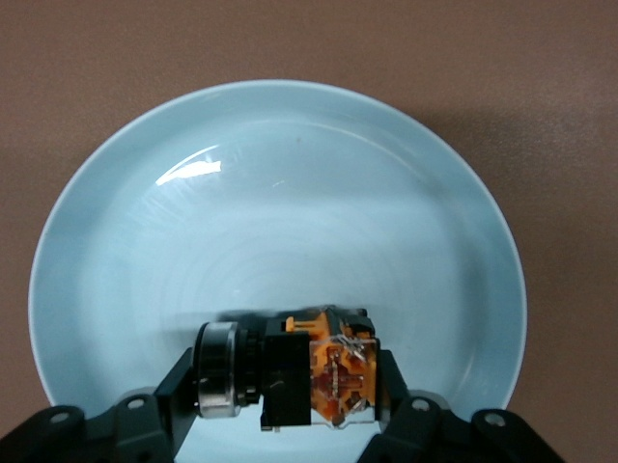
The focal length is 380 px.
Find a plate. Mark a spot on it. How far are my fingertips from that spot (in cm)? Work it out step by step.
Where the fingertips would meet: pixel (288, 376), depth ≈ 16.4 cm
Plate: pixel (261, 195), depth ≈ 14.6 cm
Forward = object depth − fingertip depth = 14.6 − 16.4 = -1.8 cm
Right of the fingertips ≈ -0.9 cm
Down from the fingertips ≈ -7.8 cm
Distance = √(forward² + right² + down²) = √((-1.8)² + (-0.9)² + (-7.8)²) = 8.1 cm
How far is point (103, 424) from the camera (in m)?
0.11
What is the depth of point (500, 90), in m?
0.14
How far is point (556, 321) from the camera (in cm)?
16.2
